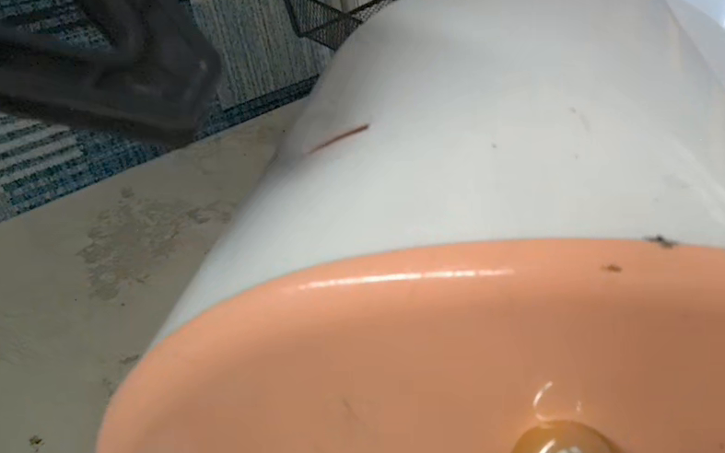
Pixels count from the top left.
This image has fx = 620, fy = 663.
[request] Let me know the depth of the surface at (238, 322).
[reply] 121 millimeters
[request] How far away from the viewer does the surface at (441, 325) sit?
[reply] 109 millimeters
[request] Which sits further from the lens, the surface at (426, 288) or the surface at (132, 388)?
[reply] the surface at (132, 388)
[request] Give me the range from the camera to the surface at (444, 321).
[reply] 109 millimeters
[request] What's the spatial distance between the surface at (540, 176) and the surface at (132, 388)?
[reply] 88 millimeters
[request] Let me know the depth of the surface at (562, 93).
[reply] 151 millimeters
